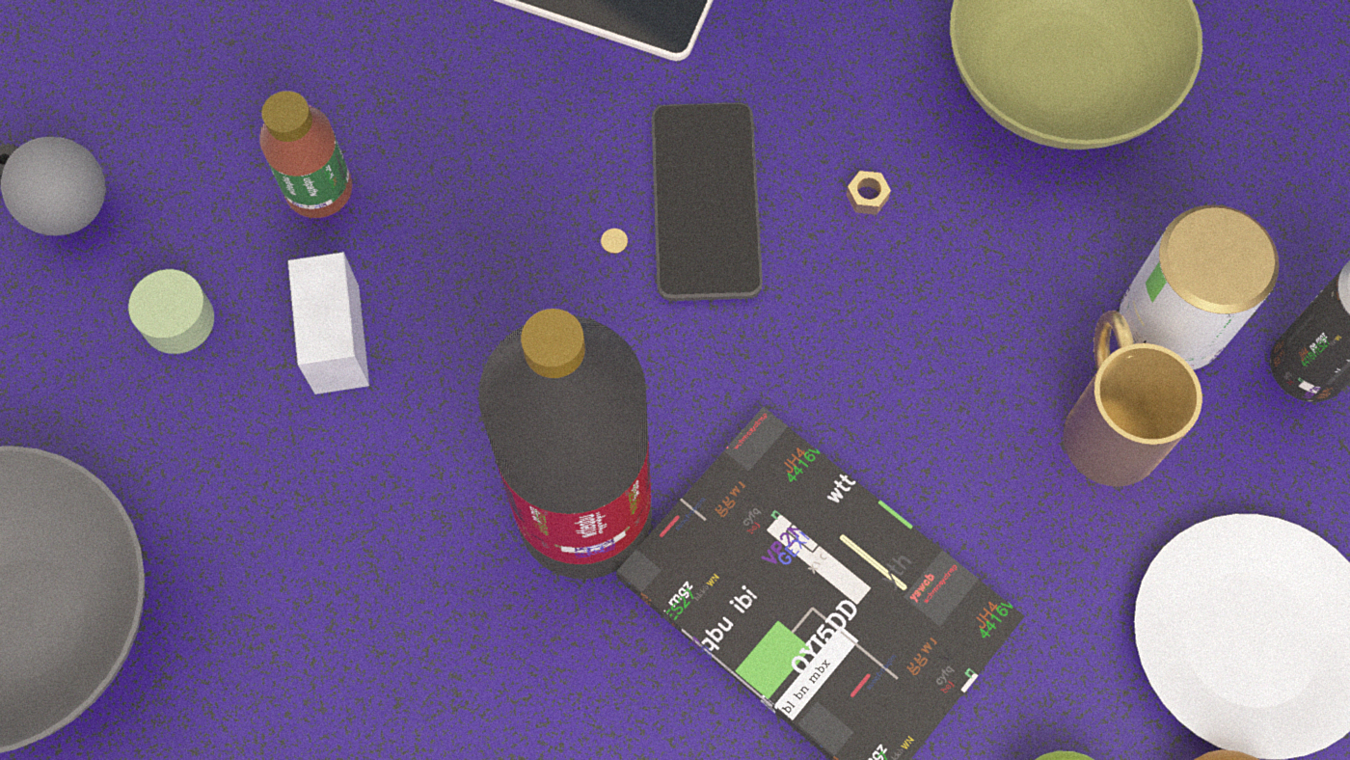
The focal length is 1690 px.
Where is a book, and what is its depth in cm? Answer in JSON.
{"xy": [819, 597], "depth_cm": 106.9}
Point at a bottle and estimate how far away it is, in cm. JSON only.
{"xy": [304, 155], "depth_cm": 110.5}
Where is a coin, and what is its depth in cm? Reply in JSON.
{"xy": [614, 240], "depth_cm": 117.2}
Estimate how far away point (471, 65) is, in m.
1.222
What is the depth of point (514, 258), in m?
1.169
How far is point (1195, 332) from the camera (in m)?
1.073
